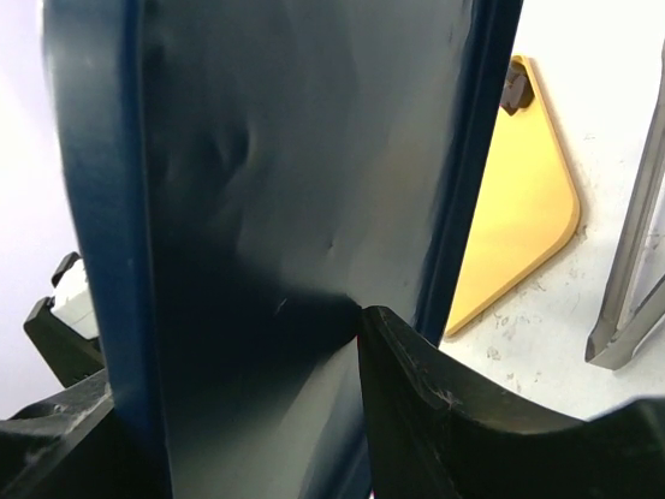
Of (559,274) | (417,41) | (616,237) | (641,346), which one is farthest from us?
(559,274)

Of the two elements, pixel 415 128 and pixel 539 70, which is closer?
pixel 415 128

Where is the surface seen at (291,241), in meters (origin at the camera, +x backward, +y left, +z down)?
(-0.093, 0.007, -0.002)

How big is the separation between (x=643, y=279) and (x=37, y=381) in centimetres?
90.8

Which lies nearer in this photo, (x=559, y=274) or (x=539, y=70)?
(x=559, y=274)

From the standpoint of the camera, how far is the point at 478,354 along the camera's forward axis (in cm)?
51.7

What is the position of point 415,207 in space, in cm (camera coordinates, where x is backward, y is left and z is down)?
(-15.4, -2.4, -1.2)

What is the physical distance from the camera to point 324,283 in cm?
11.1

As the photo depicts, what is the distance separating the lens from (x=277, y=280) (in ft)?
0.303

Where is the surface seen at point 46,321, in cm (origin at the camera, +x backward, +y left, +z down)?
(-44.7, 25.4, 6.4)

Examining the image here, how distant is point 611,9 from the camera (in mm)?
516

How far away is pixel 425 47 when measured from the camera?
5.12 inches

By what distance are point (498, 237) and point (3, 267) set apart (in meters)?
0.778

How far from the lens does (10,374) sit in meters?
0.858

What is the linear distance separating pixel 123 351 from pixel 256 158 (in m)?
0.033

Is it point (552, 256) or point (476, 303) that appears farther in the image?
point (476, 303)

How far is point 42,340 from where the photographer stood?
0.459m

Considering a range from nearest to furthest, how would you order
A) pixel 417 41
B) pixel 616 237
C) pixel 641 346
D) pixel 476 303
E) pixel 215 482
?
pixel 215 482, pixel 417 41, pixel 641 346, pixel 616 237, pixel 476 303

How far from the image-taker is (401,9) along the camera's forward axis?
0.111 meters

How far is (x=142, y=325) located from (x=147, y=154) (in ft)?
0.073

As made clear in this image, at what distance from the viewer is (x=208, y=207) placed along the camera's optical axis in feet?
0.230

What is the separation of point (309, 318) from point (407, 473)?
0.116 ft

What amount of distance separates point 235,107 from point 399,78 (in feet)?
0.200
